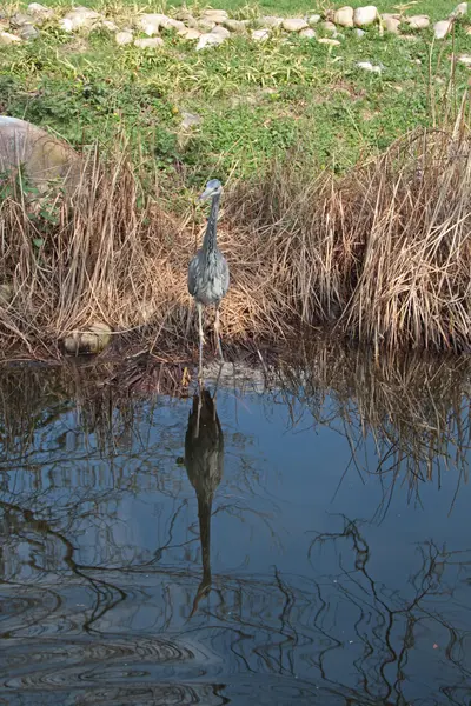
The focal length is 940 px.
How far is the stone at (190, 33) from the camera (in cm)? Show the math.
Edges: (177, 32), (201, 34)
True size ≈ 32.8 cm
Apparent size = √((201 - 177)² + (34 - 32)²) = 24 px
Depth = focal length · true size / apparent size = 940 · 32.8 / 24 = 1284.7 cm
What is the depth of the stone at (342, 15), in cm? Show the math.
Edges: (344, 6), (344, 27)
True size ≈ 30.9 cm
Apparent size = 27 - 6 = 21 px
Depth = focal length · true size / apparent size = 940 · 30.9 / 21 = 1383.1 cm
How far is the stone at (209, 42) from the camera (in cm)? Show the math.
Edges: (196, 46), (224, 39)
True size ≈ 39.5 cm
Apparent size = √((224 - 196)² + (46 - 39)²) = 29 px
Depth = focal length · true size / apparent size = 940 · 39.5 / 29 = 1280.3 cm
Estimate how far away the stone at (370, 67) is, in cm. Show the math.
Edges: (357, 63), (381, 72)
True size ≈ 32.4 cm
Apparent size = √((381 - 357)² + (72 - 63)²) = 26 px
Depth = focal length · true size / apparent size = 940 · 32.4 / 26 = 1171.4 cm
